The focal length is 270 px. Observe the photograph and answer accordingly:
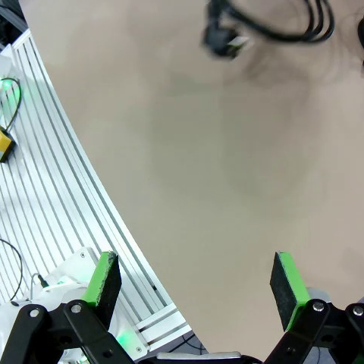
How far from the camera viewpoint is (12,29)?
179.7cm

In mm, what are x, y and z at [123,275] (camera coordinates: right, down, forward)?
(-112, 177, 498)

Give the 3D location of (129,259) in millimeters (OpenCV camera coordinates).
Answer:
(-100, 145, 500)

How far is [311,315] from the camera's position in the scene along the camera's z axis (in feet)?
0.263

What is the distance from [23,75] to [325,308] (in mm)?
927

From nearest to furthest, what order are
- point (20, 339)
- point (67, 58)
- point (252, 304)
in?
point (20, 339), point (252, 304), point (67, 58)

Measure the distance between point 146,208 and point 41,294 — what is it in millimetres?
269

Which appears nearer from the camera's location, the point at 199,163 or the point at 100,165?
the point at 199,163

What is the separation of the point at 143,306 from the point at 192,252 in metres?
0.234

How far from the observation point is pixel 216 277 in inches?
11.97

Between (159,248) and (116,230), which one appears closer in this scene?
(159,248)

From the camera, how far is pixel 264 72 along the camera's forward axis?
33.3 cm

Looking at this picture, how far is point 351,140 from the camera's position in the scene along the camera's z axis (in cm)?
28.5

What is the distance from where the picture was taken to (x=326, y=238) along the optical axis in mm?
275

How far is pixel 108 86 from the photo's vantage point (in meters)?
0.403

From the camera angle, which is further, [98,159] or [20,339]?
[98,159]

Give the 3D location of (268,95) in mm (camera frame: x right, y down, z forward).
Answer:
(110, -110, 326)

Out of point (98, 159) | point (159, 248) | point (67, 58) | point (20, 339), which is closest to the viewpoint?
point (20, 339)

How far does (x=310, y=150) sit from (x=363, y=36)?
199mm

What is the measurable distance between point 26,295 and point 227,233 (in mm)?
542

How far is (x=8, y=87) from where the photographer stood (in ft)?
2.381

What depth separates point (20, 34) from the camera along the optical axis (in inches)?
70.84

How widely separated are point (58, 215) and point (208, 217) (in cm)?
39.2
